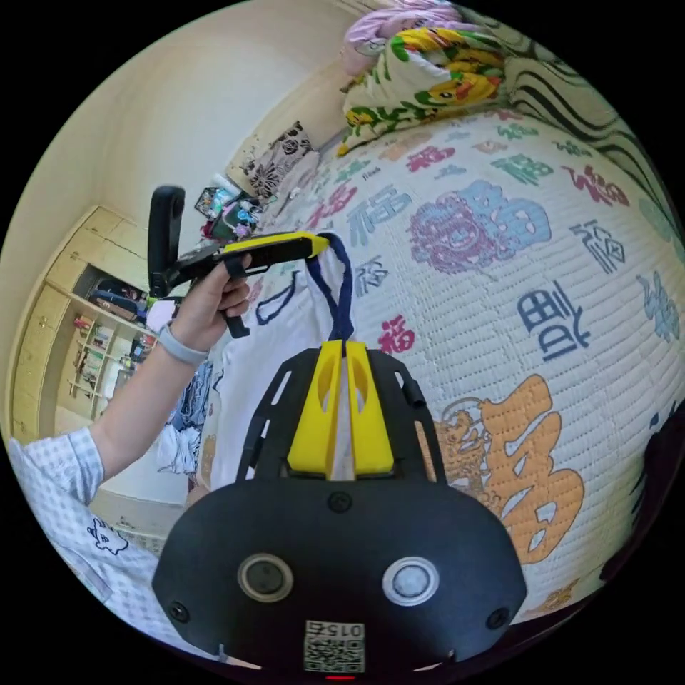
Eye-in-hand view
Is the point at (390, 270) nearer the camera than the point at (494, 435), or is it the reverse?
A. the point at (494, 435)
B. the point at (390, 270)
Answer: A
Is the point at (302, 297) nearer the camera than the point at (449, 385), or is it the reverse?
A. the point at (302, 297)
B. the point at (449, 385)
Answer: B
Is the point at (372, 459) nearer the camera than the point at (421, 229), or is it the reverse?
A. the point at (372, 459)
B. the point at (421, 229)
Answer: A
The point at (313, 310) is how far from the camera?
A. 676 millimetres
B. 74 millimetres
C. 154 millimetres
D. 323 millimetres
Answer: D
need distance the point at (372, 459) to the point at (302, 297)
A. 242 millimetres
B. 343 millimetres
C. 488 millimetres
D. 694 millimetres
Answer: B
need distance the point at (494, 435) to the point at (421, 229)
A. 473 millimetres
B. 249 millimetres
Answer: B
